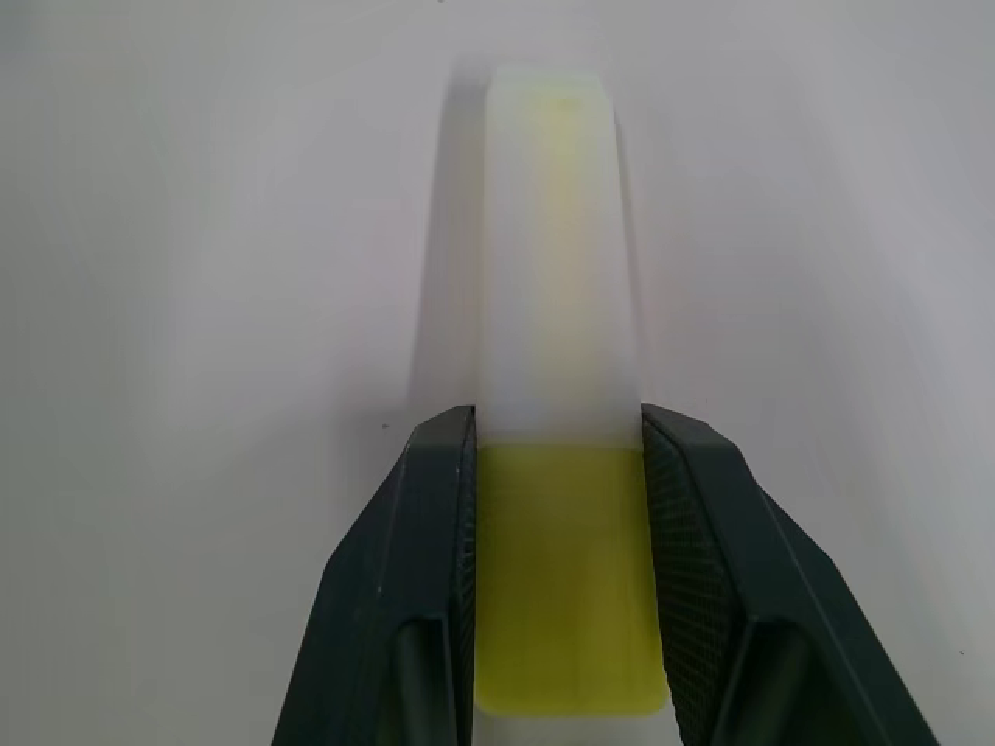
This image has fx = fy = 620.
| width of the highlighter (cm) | 2.4 |
